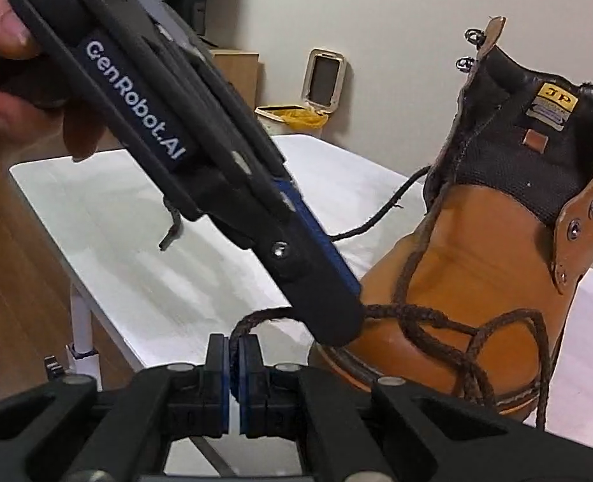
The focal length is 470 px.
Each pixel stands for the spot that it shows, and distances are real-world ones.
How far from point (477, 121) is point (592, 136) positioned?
76 millimetres

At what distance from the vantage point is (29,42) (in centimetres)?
11.9

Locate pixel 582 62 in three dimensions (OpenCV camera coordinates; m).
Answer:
(1.084, -0.645, 1.424)

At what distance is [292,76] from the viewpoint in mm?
2435

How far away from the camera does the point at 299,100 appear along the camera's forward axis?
2454mm

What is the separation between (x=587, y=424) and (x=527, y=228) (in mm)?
108

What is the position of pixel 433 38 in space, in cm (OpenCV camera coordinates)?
(60.8, -85.6, 183.2)

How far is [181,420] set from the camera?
9.2 cm

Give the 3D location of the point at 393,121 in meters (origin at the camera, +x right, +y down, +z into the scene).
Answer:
(0.457, -0.544, 2.094)

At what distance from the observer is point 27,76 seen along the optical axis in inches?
5.48

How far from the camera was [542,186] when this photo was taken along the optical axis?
0.23 m

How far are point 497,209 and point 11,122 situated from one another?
22.1 cm

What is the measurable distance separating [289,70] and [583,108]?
2.35 m

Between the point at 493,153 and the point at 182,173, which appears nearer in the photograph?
the point at 182,173

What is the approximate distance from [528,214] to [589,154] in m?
0.07

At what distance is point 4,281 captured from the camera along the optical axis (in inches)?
48.60

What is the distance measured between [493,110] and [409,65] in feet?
6.09

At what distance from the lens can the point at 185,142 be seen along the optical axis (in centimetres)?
13.1

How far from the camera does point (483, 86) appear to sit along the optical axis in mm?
276
